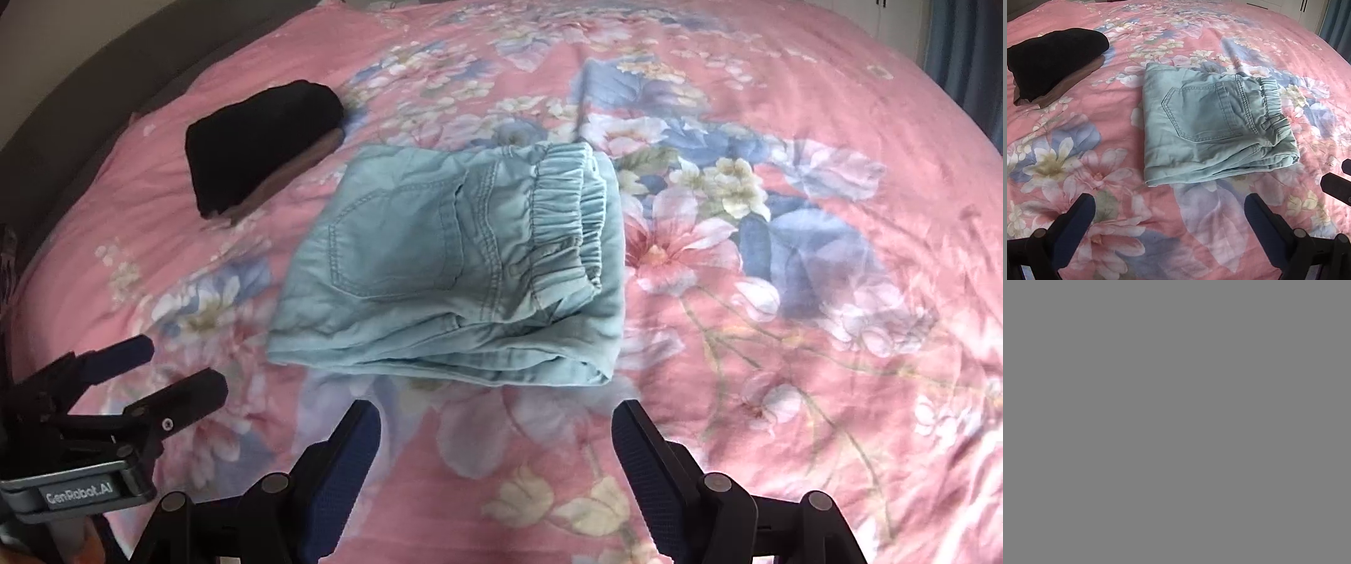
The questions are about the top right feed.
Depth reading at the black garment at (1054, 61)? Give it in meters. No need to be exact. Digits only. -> 0.30
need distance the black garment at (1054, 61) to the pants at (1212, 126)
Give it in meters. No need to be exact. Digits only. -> 0.36
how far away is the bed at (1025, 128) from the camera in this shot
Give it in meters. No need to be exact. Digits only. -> 0.27
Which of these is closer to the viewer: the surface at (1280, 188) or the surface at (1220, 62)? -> surface at (1280, 188)
